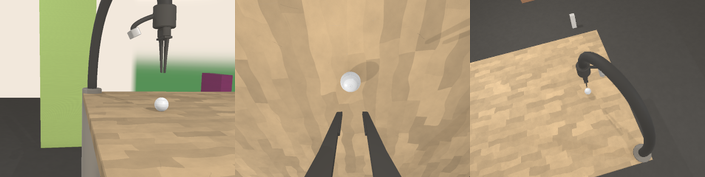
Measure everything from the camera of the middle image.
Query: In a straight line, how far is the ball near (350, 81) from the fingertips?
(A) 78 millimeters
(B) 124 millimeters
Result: A
